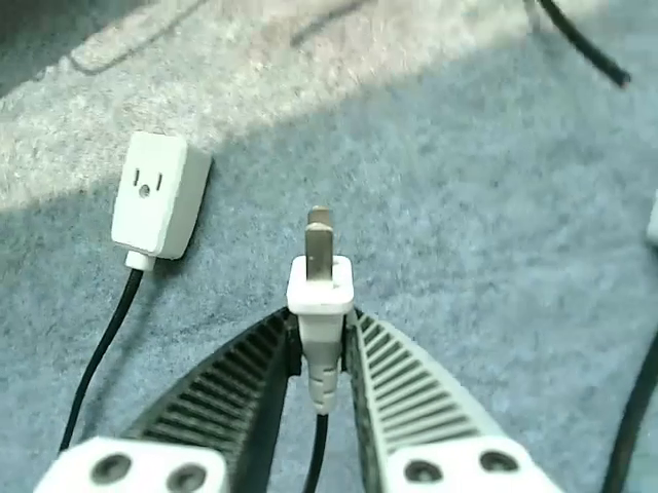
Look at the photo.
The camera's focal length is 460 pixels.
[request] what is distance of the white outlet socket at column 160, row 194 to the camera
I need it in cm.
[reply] ~19.0 cm
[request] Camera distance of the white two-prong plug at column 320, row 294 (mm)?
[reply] ~111 mm
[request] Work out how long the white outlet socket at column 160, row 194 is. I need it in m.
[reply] ~0.057 m
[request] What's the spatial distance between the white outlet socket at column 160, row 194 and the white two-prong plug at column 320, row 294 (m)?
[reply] ~0.109 m
